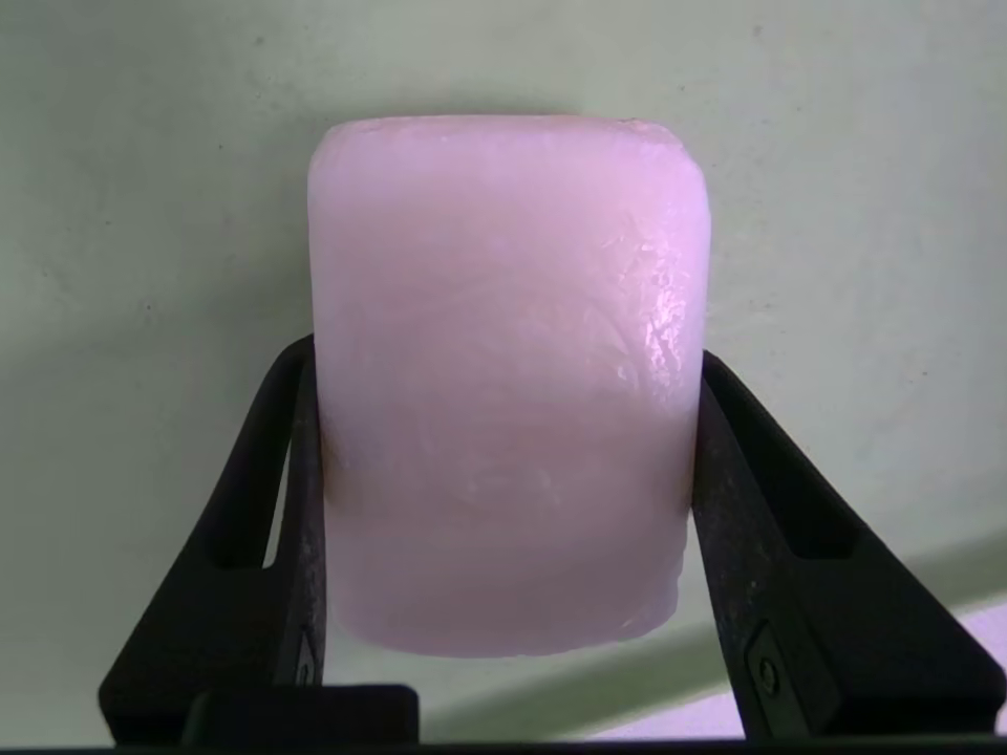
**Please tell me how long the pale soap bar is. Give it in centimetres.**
Roughly 9.0 cm.

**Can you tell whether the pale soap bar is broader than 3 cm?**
Yes

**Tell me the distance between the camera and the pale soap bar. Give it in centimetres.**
The depth is 10.8 cm.

